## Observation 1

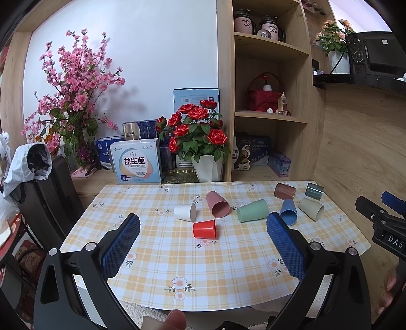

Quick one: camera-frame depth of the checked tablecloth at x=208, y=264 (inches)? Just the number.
14.9
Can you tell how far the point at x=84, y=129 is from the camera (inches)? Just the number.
34.6
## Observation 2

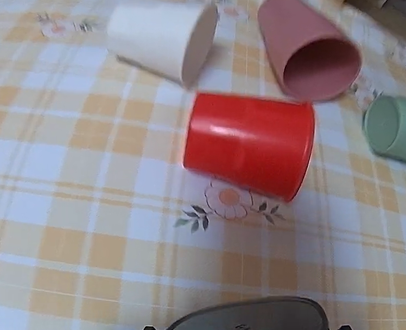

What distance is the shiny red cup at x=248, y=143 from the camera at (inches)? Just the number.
7.0
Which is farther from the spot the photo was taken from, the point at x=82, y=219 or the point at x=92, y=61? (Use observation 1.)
point at x=92, y=61
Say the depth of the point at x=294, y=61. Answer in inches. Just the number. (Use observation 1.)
24.5
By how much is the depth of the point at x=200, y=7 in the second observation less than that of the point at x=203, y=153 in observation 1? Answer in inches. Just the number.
17.2
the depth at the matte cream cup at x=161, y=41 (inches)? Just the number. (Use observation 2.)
8.4
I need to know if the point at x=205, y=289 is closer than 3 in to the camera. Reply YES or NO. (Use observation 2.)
NO
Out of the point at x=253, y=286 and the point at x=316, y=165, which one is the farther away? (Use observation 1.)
point at x=316, y=165
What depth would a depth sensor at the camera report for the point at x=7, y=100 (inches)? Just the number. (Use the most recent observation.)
8.5
